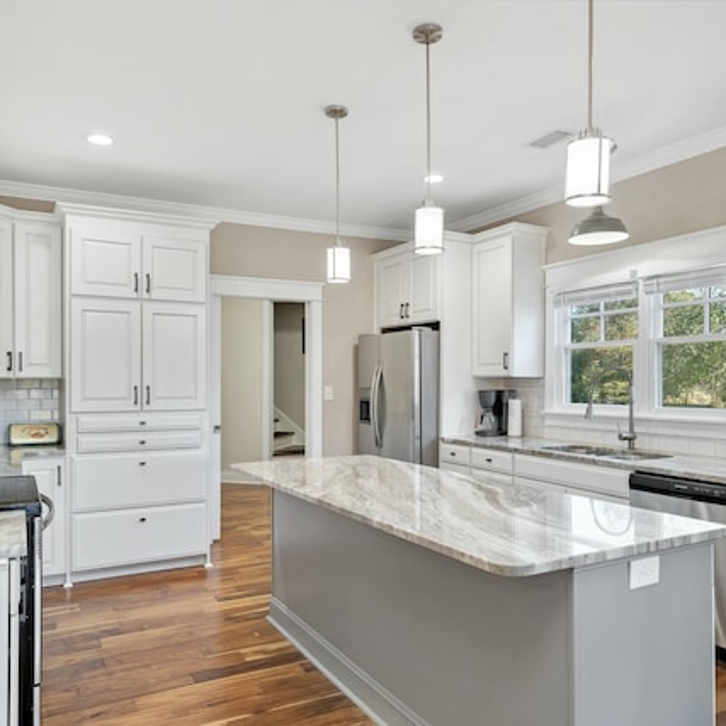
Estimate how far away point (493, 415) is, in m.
5.070
